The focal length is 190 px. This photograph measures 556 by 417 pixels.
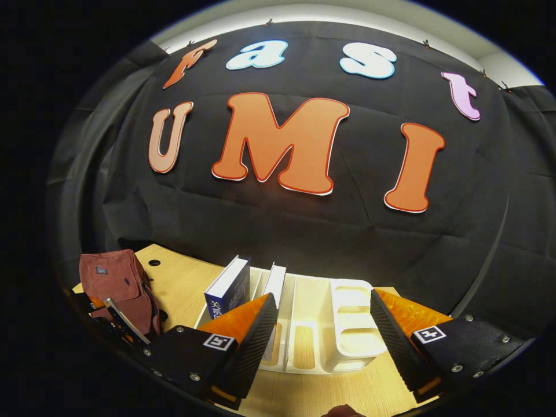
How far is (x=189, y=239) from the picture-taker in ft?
2.134

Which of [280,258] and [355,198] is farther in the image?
[280,258]

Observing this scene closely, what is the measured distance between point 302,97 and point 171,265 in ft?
2.601

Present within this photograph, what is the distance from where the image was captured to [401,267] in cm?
52.6

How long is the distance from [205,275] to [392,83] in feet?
3.146

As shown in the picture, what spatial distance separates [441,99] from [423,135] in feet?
0.694

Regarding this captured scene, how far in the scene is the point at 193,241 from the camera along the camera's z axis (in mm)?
649

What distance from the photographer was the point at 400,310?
0.272 ft

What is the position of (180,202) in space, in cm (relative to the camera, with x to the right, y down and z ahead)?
(-35.2, -2.4, 60.3)

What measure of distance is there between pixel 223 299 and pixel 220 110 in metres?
0.550

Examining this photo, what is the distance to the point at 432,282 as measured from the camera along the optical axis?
50.1 centimetres

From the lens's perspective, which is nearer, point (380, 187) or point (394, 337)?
point (394, 337)

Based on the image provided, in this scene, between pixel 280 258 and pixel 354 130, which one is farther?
pixel 280 258

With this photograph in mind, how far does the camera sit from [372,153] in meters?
0.415

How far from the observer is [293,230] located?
0.535 m

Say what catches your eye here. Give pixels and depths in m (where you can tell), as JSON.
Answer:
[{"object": "bookshelf", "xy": [343, 330], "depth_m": 0.237}, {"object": "black cloth wall", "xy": [314, 232], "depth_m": 0.525}, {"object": "blue-spined book", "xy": [230, 286], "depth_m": 0.263}, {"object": "schoolbag", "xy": [117, 286]}]

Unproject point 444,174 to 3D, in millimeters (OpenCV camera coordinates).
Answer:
(480, -125, 379)

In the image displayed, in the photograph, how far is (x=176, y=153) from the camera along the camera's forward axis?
545 mm
